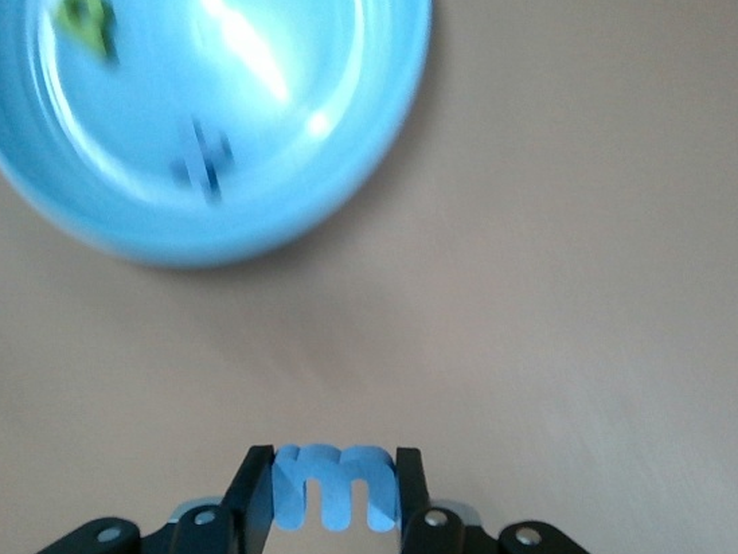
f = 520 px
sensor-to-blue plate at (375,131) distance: 20.5 cm
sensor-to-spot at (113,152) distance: 23.5 cm
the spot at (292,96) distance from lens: 22.6 cm
